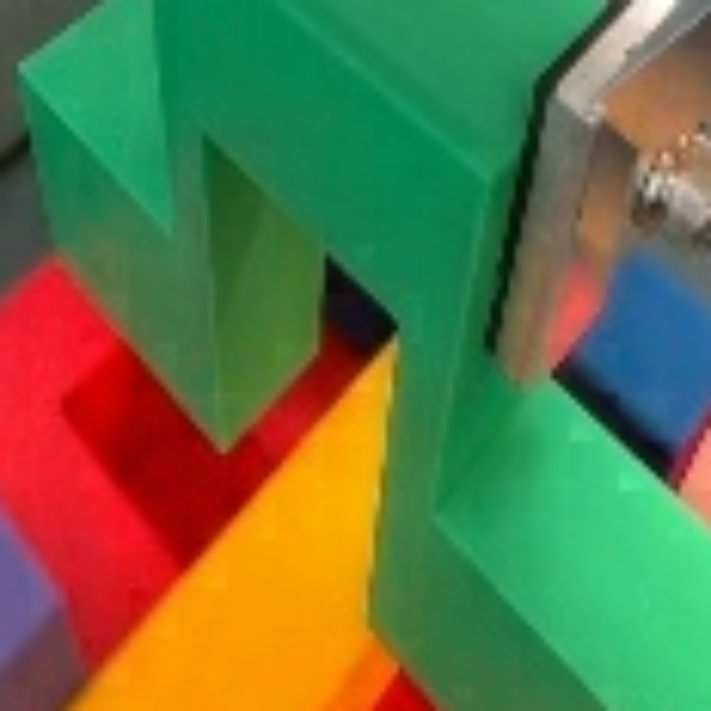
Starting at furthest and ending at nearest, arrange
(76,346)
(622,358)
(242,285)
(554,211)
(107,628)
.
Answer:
(76,346) > (107,628) > (622,358) > (242,285) > (554,211)

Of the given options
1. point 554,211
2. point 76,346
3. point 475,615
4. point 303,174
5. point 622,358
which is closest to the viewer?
point 554,211

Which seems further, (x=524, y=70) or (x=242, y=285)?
(x=242, y=285)

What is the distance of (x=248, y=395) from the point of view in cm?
20.7

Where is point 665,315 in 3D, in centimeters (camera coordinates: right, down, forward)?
(6.8, -0.7, 21.4)

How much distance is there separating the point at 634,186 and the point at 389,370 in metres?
0.13

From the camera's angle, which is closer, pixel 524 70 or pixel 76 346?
pixel 524 70

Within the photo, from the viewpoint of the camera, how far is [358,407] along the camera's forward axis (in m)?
0.23

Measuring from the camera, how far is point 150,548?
241mm

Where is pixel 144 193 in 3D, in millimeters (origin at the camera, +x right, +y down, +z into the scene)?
(-41, -24, 186)

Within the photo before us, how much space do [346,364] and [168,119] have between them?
11.4 cm

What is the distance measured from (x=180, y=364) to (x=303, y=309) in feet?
0.09

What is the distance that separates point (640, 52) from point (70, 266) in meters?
0.16

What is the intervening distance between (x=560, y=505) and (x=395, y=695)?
0.12 m

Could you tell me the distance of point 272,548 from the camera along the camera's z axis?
0.697 feet

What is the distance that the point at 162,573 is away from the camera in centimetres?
23.8

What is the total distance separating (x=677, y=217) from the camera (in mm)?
106

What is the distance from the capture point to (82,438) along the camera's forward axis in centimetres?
27.6

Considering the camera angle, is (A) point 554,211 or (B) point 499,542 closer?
(A) point 554,211

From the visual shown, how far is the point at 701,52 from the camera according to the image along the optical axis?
9.9 centimetres

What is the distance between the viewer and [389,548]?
17.4cm

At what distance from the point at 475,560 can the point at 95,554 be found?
0.394 feet

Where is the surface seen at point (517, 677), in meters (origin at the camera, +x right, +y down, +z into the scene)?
(0.027, 0.040, 0.159)
